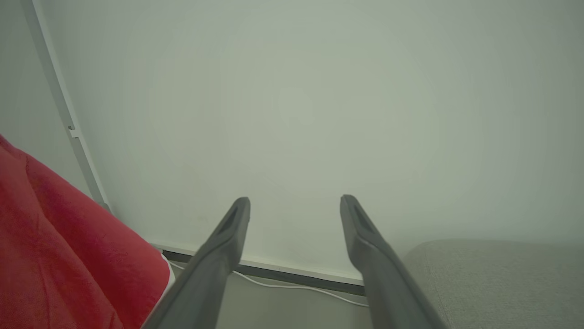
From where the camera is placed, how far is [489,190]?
1.592 ft

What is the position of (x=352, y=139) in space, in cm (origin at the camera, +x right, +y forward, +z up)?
(13.9, 51.4, 9.8)

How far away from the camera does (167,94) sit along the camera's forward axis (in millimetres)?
579

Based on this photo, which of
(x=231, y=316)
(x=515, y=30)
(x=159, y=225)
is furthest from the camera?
(x=159, y=225)

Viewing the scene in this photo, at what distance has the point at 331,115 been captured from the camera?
503 millimetres

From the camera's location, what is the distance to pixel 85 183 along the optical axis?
729 mm

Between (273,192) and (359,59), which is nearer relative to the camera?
(359,59)

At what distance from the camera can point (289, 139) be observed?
551 mm

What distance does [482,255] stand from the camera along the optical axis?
360mm

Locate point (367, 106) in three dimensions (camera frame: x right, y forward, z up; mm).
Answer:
(163, 476, 161)

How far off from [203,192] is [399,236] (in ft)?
1.891

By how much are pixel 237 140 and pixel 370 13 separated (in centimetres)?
39.6

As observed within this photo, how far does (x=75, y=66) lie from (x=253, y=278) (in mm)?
828

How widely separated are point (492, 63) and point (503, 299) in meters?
0.394

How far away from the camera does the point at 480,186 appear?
1.595 ft

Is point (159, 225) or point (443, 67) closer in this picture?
point (443, 67)

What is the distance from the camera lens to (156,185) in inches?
28.64

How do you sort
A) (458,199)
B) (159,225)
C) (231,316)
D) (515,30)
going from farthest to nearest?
1. (159,225)
2. (231,316)
3. (458,199)
4. (515,30)

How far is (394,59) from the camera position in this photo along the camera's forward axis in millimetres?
429

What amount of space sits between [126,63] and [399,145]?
707 millimetres

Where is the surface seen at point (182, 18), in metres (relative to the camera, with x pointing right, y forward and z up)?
(-0.242, 0.489, 0.363)

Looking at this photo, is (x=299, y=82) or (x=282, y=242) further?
(x=282, y=242)

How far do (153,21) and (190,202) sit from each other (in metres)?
0.488
